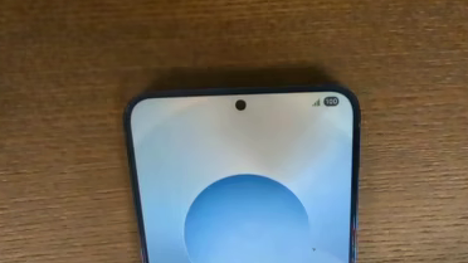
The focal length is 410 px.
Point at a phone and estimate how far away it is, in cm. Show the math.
Position in the image: (244, 154)
Endpoints: (142, 252), (355, 252)
Apparent size = 355 - 142 = 213 px
Actual size: about 7.6 cm
Depth = focal length * actual size / apparent size = 410 * 7.6 / 213 = 14.6 cm
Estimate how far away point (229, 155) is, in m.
0.135
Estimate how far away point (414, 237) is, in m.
0.155
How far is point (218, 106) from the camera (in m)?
0.131
